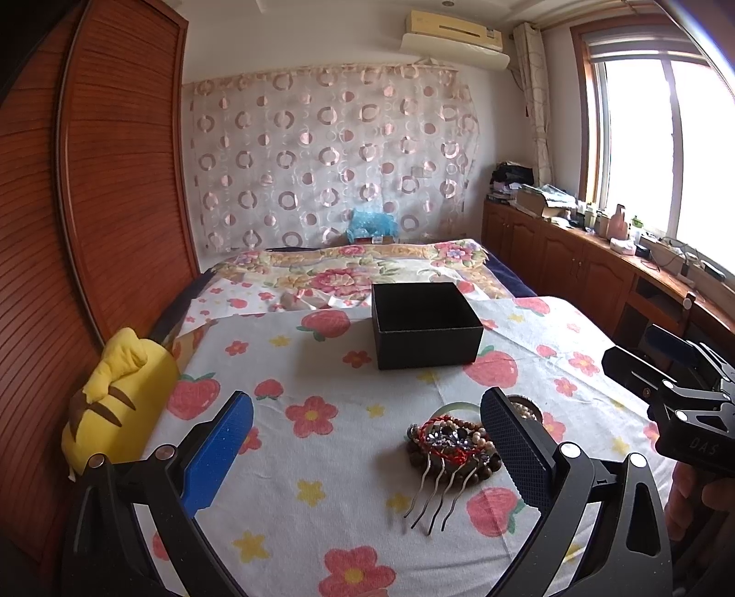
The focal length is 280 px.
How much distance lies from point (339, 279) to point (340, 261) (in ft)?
0.619

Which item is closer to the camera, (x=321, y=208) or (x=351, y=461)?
(x=351, y=461)

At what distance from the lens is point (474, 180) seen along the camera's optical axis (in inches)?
80.16

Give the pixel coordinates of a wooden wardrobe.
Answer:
(92,206)

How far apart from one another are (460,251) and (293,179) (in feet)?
4.328

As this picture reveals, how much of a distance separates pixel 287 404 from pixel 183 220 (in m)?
1.200

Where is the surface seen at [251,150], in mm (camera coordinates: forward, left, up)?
(1725, 863, 1201)

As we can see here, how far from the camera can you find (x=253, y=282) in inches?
45.39

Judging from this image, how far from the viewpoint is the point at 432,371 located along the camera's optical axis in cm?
33.5

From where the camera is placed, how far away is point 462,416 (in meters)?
0.273

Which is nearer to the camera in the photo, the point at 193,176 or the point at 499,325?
the point at 499,325

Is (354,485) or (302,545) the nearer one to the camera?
(302,545)

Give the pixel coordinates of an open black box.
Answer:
(424, 323)

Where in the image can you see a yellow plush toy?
(117,399)

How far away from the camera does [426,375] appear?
330mm

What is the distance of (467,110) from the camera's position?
1.722 metres

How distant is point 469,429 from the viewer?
24.0 cm

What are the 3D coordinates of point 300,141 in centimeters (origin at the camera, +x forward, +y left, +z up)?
(175.5, 48.6, 125.3)

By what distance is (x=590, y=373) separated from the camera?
1.002 ft

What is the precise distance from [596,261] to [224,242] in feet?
8.376

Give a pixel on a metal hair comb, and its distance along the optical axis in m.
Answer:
(442, 483), 0.208 m
